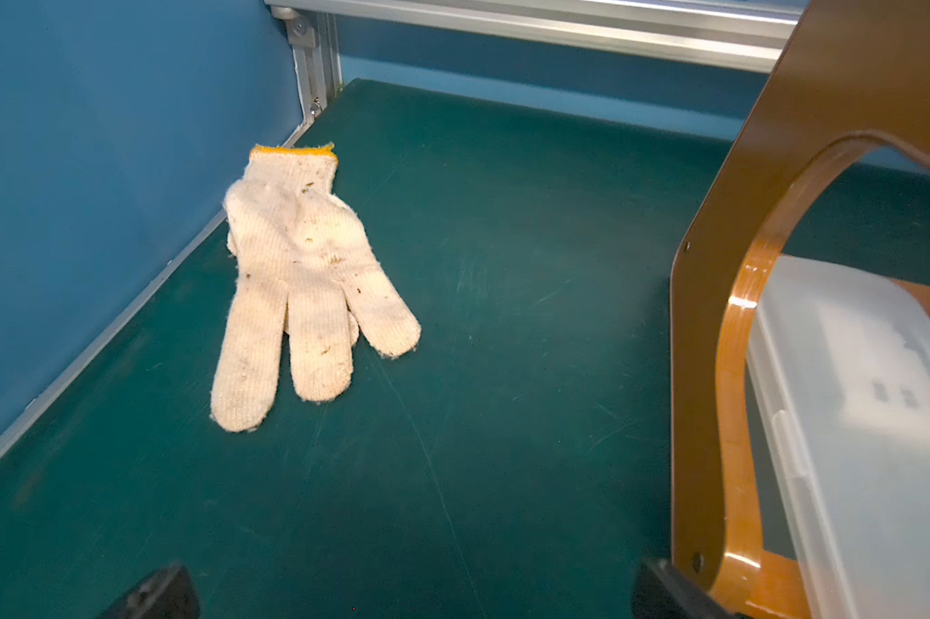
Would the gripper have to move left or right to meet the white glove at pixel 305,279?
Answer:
left
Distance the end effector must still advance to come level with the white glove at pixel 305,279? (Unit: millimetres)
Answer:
162 mm
